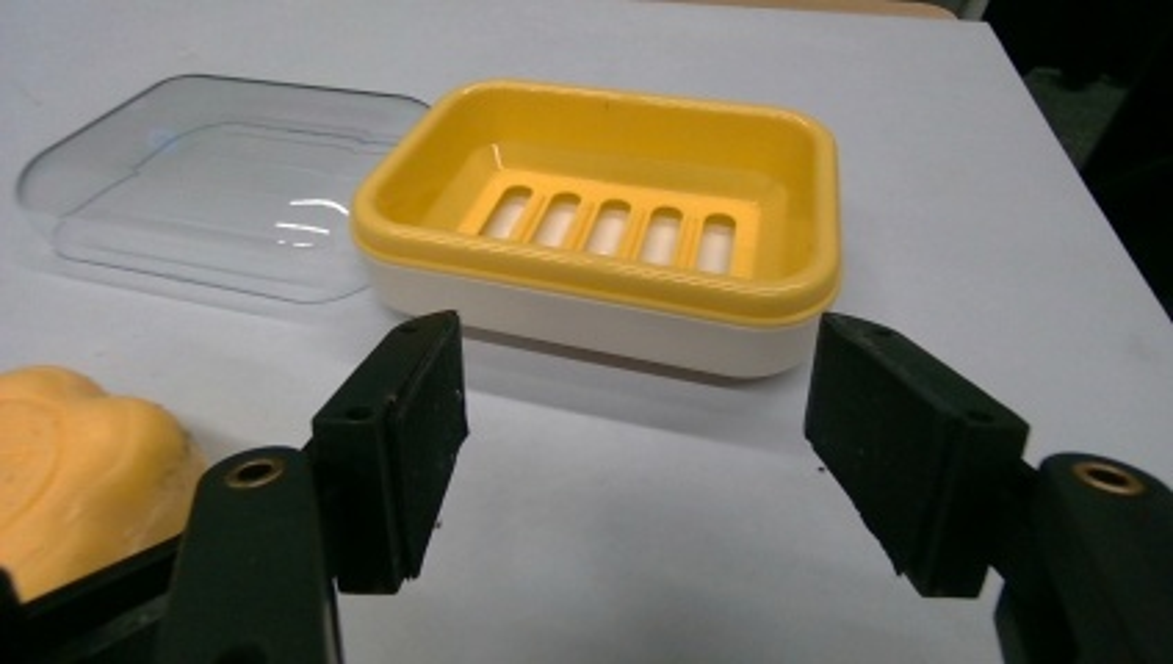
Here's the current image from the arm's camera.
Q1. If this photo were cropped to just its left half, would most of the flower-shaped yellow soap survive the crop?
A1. Yes.

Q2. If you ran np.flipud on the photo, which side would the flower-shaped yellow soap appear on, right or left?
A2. Left.

